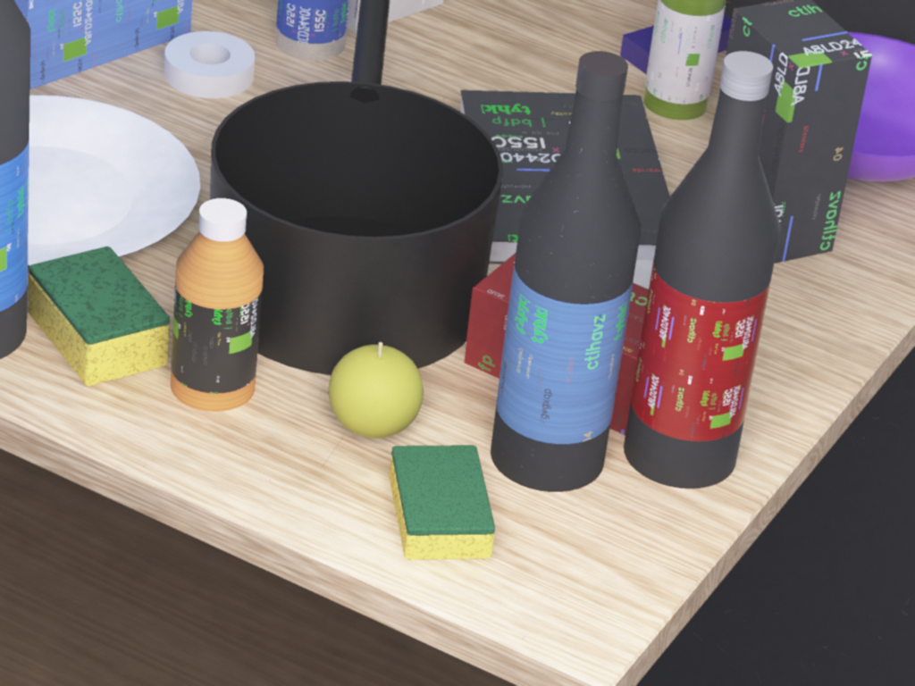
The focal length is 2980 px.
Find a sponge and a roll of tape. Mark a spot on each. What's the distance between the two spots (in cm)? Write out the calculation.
Sponge: pixel (98, 315), depth: about 198.0 cm
Roll of tape: pixel (209, 64), depth: about 229.9 cm
Difference across the image: about 20.2 cm
Depth difference = 229.9 - 198.0 = 31.9 cm
Total distance = sqrt(difference across the image^2 + depth difference^2) = sqrt(20.2^2 + 31.9^2) = 37.8 cm
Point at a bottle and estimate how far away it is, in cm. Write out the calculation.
Pixel: (707, 297)
Edge pixels: (653, 259), (770, 279)
Size in the image = sqrt((770 - 653)^2 + (279 - 259)^2) = 119 px
True size: about 7.5 cm
Distance = focal length * true size / size in the image = 2980 * 7.5 / 119 = 187.8 cm
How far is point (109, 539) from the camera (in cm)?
313.9
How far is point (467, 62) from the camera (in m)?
2.38
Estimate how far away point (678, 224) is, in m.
1.86
